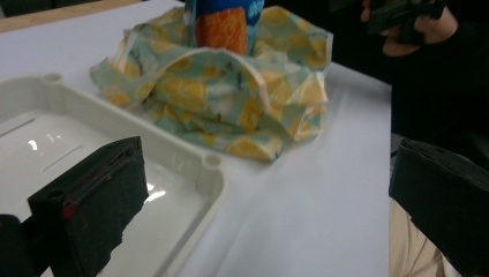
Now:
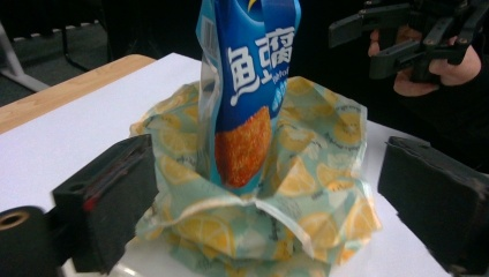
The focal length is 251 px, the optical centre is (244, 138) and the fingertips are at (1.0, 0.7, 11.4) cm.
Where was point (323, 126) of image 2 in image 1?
[297, 55]
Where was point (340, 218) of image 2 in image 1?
[294, 85]
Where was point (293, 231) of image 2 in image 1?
[253, 75]
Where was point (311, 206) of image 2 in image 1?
[269, 65]
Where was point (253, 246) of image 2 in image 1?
[221, 93]
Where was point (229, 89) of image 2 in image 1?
out of view
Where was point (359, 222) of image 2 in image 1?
[309, 91]
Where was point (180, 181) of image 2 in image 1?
[165, 50]
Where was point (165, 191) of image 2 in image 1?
[152, 61]
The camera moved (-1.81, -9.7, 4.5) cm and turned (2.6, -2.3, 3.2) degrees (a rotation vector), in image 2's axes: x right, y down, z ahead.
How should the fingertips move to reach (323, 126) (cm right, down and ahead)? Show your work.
Match in image 1: (297, 55)
Lens distortion: small
With the camera's turn undone = (297, 55) rotated by (-2.6, 2.3, -3.2) degrees = (302, 64)
Parallax in y = 64 − 126 = -62 px
Pixels from centre = 64 − 138 = -74 px
Depth = (focal length × move down − pixels from centre × move ahead) / parallax = (251 × (-9.7) − (-74) × 4.5) / (-62) = (-2434.7 − (-333)) / (-62) = -2101.7 / (-62) = 33.9 cm
Right of the camera = (x − centre x) × depth / focal length = (323 − 244) × 33.9 / 251 = 10.7 cm
Down from the camera = (y − centre y) × depth / focal length = (126 − 138) × 33.9 / 251 = -1.6 cm
Offset = (right, down, depth) − fingertips = (10.7, -1.6, 33.9) − (1.0, 0.7, 11.4) = (9.7, -2.3, 22.5) cm
If I closed now, would that point be between the fingertips? no
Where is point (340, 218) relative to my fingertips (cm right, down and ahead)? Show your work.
Match in image 1: (294, 85)
Lens distortion: small
With the camera's turn undone = (294, 85) rotated by (-2.6, 2.3, -3.2) degrees = (301, 93)
Parallax in y = 93 − 218 = -125 px
Pixels from centre = 93 − 138 = -45 px
Depth = (focal length × move down − pixels from centre × move ahead) / parallax = (251 × (-9.7) − (-45) × 4.5) / (-125) = (-2434.7 − (-202.5)) / (-125) = -2232.2 / (-125) = 17.9 cm
Right of the camera = (x − centre x) × depth / focal length = (340 − 244) × 17.9 / 251 = 6.8 cm
Down from the camera = (y − centre y) × depth / focal length = (218 − 138) × 17.9 / 251 = 5.7 cm
Offset = (right, down, depth) − fingertips = (6.8, 5.7, 17.9) − (1.0, 0.7, 11.4) = (5.8, 5.0, 6.5) cm
If I closed now, would that point be between the fingertips? no
